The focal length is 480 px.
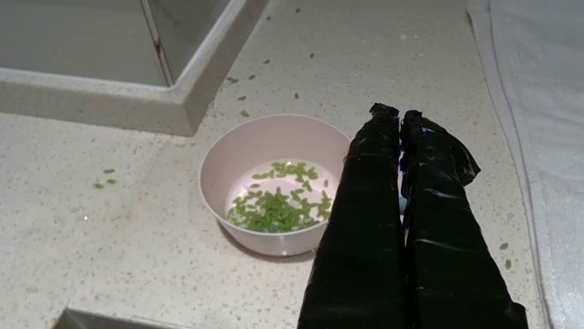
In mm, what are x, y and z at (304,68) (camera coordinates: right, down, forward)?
(15, -101, 521)

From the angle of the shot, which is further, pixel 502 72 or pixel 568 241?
pixel 502 72

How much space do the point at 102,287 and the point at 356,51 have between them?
344 mm

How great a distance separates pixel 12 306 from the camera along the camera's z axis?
1.163ft

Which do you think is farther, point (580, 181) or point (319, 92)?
point (319, 92)

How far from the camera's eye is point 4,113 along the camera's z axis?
0.50 metres

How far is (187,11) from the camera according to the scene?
1.473 ft

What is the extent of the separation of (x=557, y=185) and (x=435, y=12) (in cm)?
29.1

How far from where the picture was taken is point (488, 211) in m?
0.38

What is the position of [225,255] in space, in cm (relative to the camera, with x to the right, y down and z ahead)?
(-4.8, 6.8, 37.0)

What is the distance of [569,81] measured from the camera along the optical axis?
471mm

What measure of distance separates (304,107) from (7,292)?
11.06 inches

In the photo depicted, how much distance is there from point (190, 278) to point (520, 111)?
334 mm

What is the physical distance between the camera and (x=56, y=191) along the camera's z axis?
42.5 cm

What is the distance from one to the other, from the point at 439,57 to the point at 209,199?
307 millimetres

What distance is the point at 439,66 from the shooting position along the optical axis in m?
0.51

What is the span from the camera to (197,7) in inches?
18.41

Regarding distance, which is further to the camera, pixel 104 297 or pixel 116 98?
pixel 116 98

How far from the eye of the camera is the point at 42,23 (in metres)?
0.42

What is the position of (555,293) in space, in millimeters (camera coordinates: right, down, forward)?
(183, 90, 317)

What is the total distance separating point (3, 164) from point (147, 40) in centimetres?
17.1
